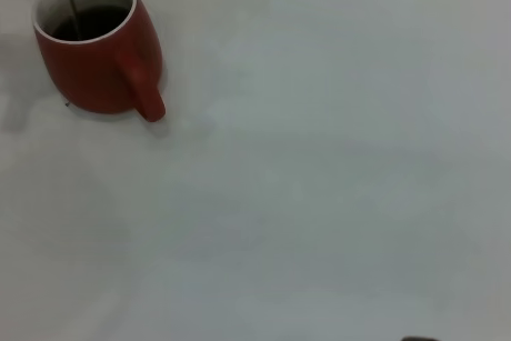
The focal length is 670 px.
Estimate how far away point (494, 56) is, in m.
0.615
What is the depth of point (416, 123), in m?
0.580
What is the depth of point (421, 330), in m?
0.490
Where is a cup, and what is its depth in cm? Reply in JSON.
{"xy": [100, 67], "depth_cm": 53.8}
